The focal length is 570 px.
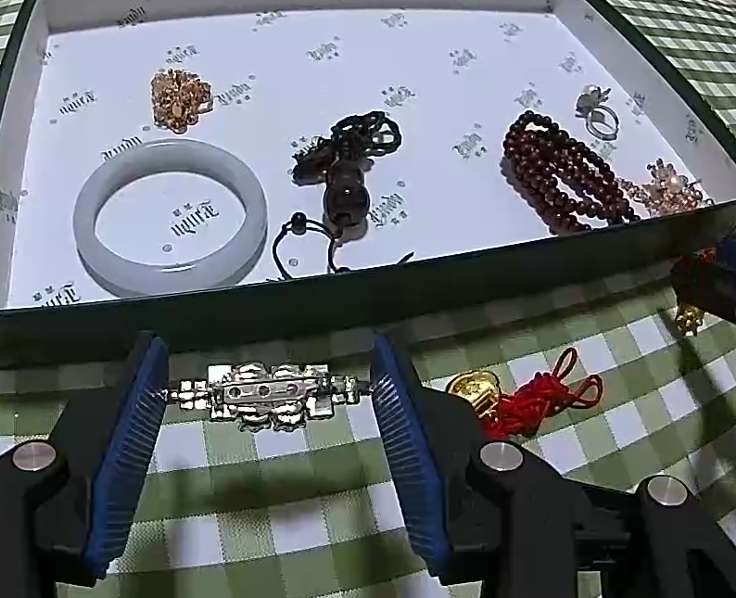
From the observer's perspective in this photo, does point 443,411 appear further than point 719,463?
No

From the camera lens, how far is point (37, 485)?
2.69 inches

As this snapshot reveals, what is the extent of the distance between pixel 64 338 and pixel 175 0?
0.208m

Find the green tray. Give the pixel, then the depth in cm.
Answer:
(364, 300), 16.9 cm

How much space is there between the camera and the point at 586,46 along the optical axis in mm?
320

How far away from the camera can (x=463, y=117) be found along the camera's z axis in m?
0.256

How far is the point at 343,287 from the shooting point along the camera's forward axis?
158mm

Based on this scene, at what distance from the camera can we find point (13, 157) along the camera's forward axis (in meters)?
0.184

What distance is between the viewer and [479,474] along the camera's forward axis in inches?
3.23

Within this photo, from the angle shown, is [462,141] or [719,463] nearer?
[719,463]

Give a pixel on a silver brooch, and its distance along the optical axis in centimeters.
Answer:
(269, 398), 12.3 centimeters

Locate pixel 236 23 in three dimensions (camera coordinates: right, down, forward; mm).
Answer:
(-67, -145, 272)

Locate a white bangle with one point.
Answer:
[171,217]

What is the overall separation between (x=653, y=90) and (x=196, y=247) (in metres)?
0.259

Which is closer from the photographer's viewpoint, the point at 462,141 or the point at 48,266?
the point at 48,266

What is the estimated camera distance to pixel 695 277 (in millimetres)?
190

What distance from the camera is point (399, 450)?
10.0 centimetres

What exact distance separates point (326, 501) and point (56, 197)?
14.6cm

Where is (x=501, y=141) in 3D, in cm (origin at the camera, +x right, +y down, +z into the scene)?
(6.2, -7.0, 25.0)

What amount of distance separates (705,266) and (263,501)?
0.171m
